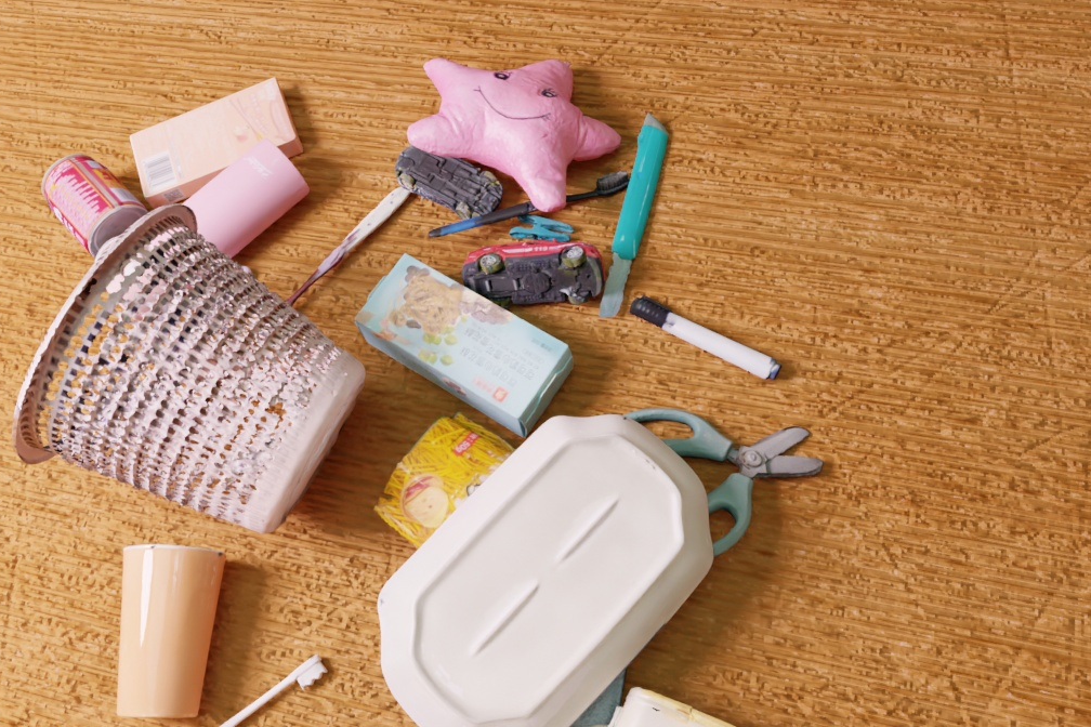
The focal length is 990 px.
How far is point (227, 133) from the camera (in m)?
0.956
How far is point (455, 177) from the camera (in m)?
0.889
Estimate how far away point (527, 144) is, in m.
0.859
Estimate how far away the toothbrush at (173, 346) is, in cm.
88.7
